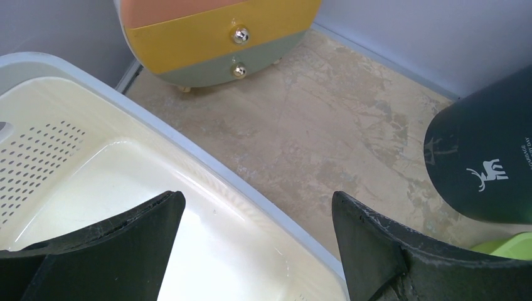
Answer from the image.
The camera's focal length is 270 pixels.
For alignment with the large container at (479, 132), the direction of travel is right.
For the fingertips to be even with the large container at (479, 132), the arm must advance 7in.
